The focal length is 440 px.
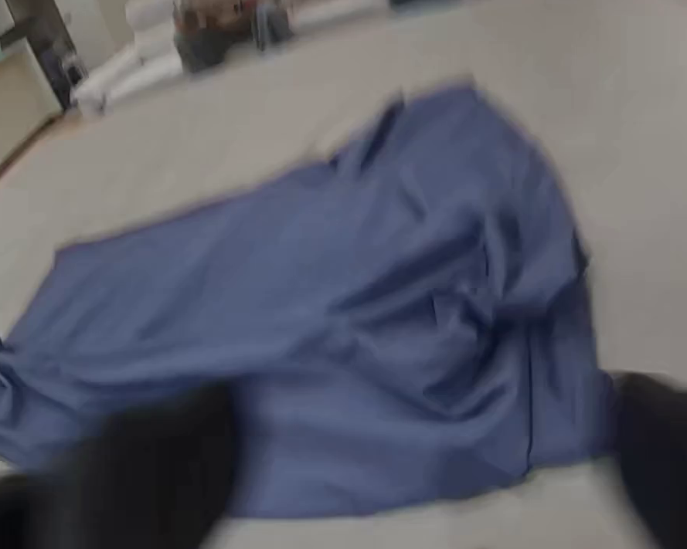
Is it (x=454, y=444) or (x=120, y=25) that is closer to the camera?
(x=454, y=444)

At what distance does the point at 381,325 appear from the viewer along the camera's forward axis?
31.1 cm

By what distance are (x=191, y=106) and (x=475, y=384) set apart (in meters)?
0.888

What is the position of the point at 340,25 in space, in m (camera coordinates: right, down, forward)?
(-0.046, -1.103, 1.751)

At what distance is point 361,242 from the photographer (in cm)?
39.3

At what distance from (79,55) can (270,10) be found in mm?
4311

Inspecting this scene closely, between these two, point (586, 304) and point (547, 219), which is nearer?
point (586, 304)

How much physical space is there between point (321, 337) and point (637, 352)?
22.0 centimetres

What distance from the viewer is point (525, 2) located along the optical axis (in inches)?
30.14

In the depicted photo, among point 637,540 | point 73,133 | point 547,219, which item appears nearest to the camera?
point 637,540

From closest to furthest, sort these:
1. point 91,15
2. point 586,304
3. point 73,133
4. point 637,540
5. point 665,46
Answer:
1. point 637,540
2. point 586,304
3. point 665,46
4. point 73,133
5. point 91,15

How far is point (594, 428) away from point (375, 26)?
0.985 m

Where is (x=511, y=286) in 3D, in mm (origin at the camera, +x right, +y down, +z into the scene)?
(106, 10, 267)

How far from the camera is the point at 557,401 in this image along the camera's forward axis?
238 mm

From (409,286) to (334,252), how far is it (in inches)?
4.09

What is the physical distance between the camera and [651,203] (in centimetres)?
30.2

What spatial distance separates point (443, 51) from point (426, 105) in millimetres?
256

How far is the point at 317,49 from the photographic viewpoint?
0.925 metres

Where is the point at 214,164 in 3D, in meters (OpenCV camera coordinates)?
(-0.195, -0.155, 0.626)

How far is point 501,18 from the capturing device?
28.36 inches

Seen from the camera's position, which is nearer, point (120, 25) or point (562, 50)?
point (562, 50)

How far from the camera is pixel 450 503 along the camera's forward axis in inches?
9.03

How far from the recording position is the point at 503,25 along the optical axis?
27.18 inches
